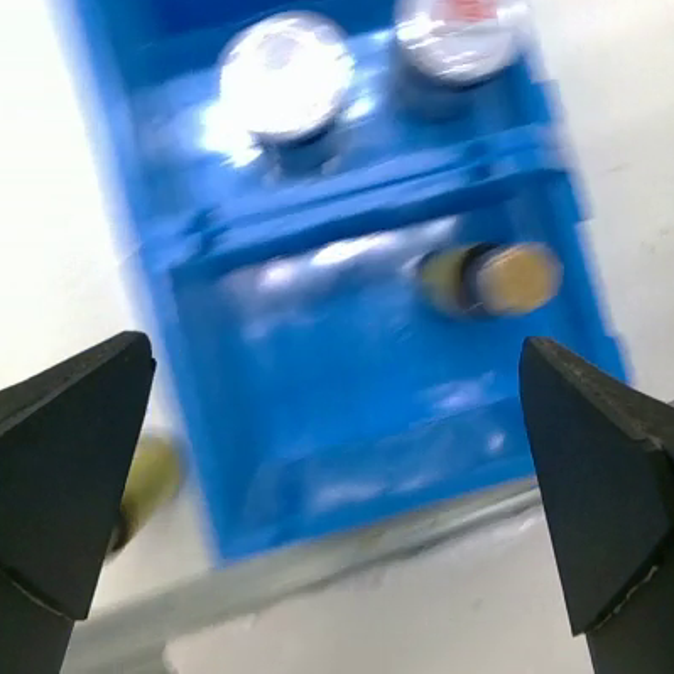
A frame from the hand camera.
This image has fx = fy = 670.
1. Given the gripper's current pointing direction, how far ahead of the fingertips is the silver-topped bottle at (460, 14)? No need to be exact.
9 inches.
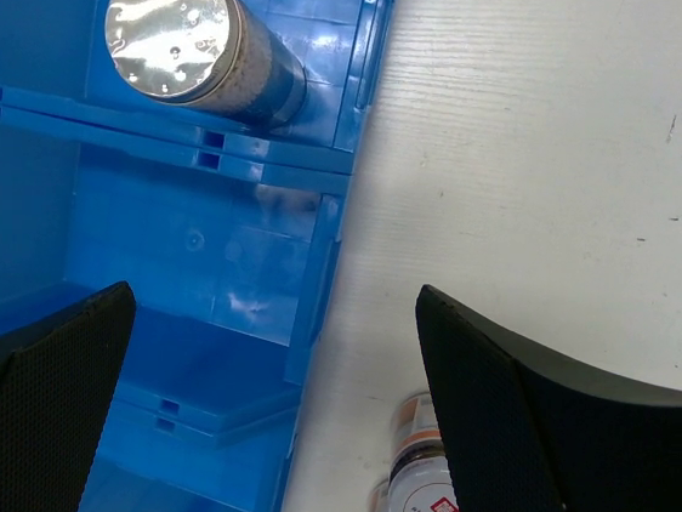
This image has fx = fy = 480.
2. Given the gripper's current pointing direction, how far ahead of the fingertips is the cylinder at (187, 43)? No need to be exact.
4 inches.
